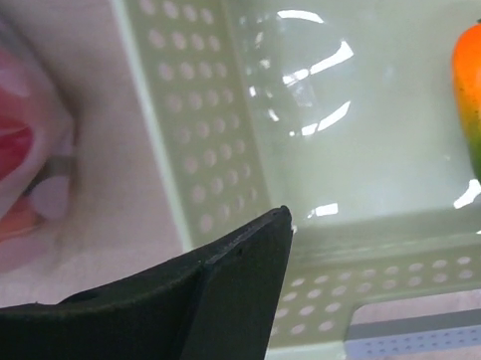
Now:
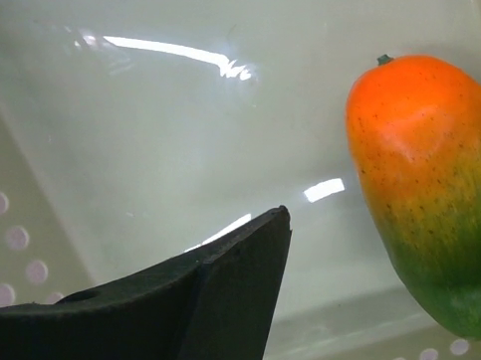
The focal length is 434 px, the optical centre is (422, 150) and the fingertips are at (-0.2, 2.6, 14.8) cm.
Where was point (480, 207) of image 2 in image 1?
out of view
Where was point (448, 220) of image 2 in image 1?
out of view
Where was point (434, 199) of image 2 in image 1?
out of view
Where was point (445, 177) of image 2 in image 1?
out of view
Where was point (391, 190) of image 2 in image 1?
[479, 101]
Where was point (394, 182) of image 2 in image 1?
out of view
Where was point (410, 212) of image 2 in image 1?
out of view
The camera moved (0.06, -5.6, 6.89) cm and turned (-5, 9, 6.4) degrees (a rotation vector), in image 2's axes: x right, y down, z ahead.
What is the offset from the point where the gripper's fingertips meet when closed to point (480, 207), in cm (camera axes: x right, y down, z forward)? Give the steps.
Same point in image 1: out of view, so can't triangulate
Estimated depth ~ 14.2 cm
Right of the camera = (x - centre x) * depth / focal length = (480 - 422) * 14.2 / 434 = 1.9 cm
Down from the camera = (y - centre y) * depth / focal length = (207 - 150) * 14.2 / 434 = 1.9 cm
From the fingertips = (right, down, depth) - fingertips = (1.9, 1.9, 14.2) - (-0.2, 2.6, 14.8) = (2.1, -0.7, -0.6) cm
Between the fingers? maybe
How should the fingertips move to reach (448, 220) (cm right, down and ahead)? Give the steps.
Same point in image 1: out of view, so can't triangulate
Estimated depth ~ 14.0 cm
Right of the camera = (x - centre x) * depth / focal length = (448 - 422) * 14.0 / 434 = 0.8 cm
Down from the camera = (y - centre y) * depth / focal length = (220 - 150) * 14.0 / 434 = 2.3 cm
From the fingertips = (right, down, depth) - fingertips = (0.8, 2.3, 14.0) - (-0.2, 2.6, 14.8) = (1.0, -0.3, -0.8) cm
Between the fingers? yes
